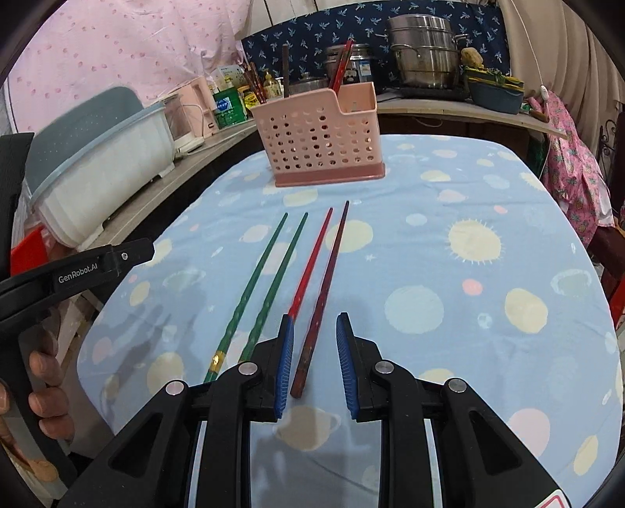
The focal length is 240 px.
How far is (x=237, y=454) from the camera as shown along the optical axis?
0.040 m

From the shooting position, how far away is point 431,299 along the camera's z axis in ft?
0.593

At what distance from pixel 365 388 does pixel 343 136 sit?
0.325m

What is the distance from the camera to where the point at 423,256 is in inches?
8.45

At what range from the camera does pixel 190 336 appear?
0.213 m

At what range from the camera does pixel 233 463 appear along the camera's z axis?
0.123ft

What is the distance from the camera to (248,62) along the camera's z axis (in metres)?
1.034

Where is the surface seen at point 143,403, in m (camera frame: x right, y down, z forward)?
(-0.166, 0.137, 0.161)

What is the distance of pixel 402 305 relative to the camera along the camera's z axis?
0.606 feet

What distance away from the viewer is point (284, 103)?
287 millimetres

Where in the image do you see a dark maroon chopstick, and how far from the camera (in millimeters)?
[326,289], 214 millimeters

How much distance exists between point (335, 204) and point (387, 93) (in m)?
0.915

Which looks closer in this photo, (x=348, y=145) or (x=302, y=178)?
(x=348, y=145)

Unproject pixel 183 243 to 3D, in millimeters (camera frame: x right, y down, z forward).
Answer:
(-207, -30, 345)

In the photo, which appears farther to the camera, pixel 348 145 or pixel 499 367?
pixel 348 145

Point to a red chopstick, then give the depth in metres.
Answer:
(311, 264), 0.242 metres

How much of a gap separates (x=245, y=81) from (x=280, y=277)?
4.532ft

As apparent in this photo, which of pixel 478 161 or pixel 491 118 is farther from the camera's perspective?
pixel 491 118

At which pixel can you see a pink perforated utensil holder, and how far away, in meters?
(322, 139), 0.317 meters

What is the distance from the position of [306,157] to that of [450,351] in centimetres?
32.2
